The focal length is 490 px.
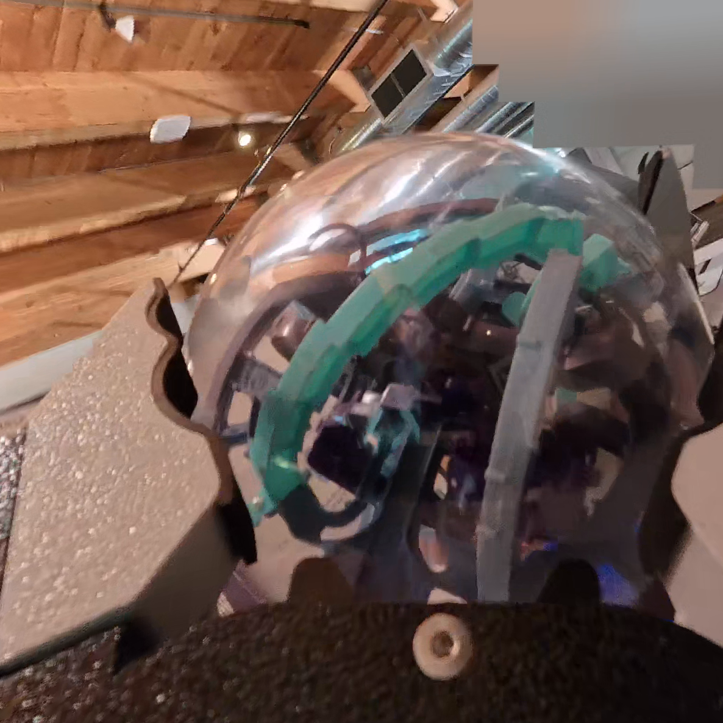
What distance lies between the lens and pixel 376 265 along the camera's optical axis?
11.9 centimetres

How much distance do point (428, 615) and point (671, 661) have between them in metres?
0.025

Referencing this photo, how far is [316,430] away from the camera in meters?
0.120

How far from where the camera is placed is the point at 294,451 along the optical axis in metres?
0.121

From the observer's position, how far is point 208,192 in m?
5.051

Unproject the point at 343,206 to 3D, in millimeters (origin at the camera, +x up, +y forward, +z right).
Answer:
(42, 130, -4)

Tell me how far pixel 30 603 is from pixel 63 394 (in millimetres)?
39

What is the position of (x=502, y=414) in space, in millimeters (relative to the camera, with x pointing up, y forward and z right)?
(-10, 101, 30)

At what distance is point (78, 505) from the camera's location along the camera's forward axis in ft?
0.257

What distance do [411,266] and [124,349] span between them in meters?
0.061

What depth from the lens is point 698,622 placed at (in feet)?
0.203

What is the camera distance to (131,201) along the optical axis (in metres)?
4.614

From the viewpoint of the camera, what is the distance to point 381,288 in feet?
0.379

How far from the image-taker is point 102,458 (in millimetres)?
84

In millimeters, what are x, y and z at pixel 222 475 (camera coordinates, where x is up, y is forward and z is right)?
(-16, 79, -19)
